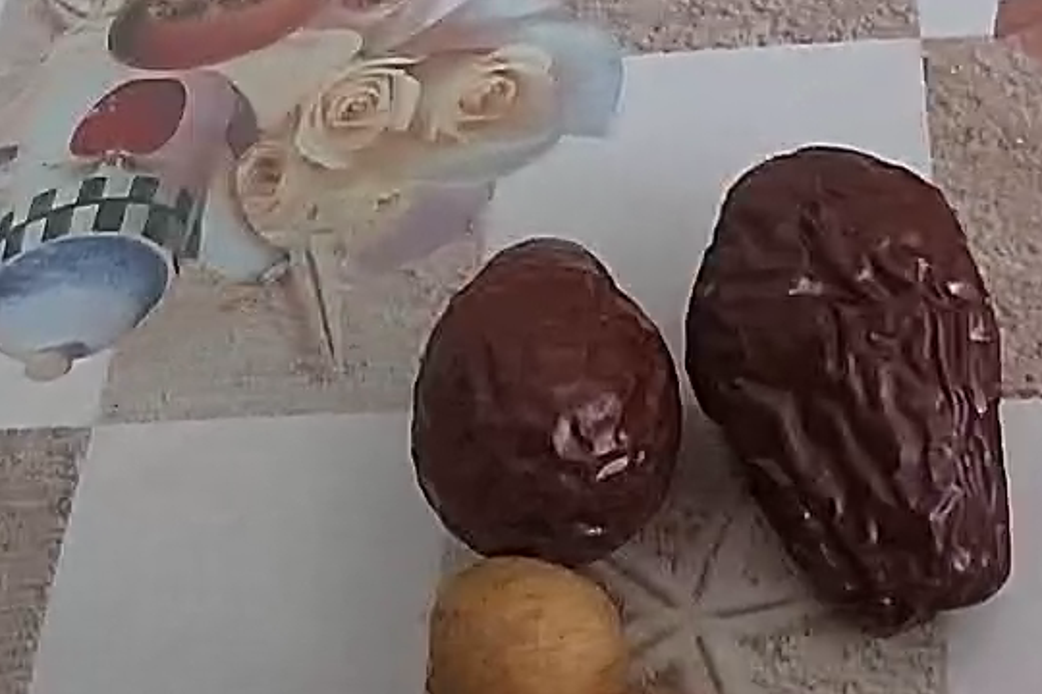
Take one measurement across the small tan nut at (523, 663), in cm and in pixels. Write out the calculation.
Physical span ~ 2.2 cm
Endpoints: (427, 663), (630, 663)
Apparent span = 630 - 427 = 203 px
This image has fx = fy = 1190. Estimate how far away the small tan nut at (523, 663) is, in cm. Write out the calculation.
Depth = focal length * physical span / apparent span = 1190 * 2.2 / 203 = 12.9 cm
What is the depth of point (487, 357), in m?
0.131
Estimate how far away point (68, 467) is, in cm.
17.4
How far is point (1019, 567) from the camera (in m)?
0.139
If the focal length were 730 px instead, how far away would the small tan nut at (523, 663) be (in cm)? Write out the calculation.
Depth = focal length * physical span / apparent span = 730 * 2.2 / 203 = 7.9 cm
